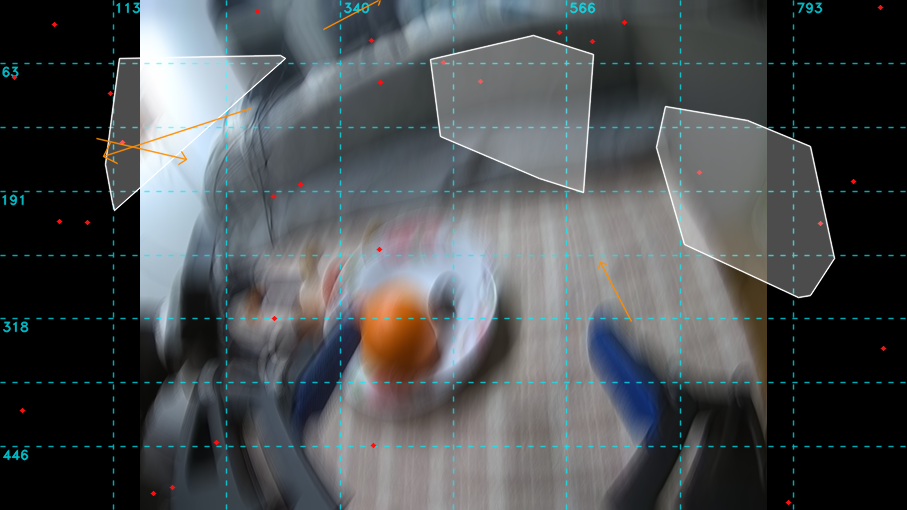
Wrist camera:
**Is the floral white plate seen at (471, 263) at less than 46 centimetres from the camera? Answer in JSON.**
{"estimate": true}

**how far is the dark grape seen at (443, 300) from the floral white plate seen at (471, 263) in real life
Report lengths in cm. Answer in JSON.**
{"estimate_cm": 4.2}

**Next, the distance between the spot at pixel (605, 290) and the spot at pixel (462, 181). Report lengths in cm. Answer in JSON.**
{"estimate_cm": 20.5}

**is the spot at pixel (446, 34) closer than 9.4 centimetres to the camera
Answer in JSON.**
{"estimate": false}

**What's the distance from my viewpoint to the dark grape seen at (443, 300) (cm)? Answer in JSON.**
{"estimate_cm": 23.8}

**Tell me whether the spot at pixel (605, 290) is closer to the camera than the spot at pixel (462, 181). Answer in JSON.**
{"estimate": true}

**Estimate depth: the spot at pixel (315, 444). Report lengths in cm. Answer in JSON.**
{"estimate_cm": 20.9}

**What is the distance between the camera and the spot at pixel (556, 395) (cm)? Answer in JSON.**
{"estimate_cm": 17.2}

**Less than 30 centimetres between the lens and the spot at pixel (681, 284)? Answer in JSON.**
{"estimate": true}

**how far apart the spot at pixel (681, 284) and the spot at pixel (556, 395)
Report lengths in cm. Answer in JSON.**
{"estimate_cm": 14.0}

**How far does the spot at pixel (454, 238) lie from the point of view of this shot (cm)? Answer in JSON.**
{"estimate_cm": 26.8}

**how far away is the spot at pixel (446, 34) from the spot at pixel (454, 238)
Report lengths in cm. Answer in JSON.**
{"estimate_cm": 22.2}

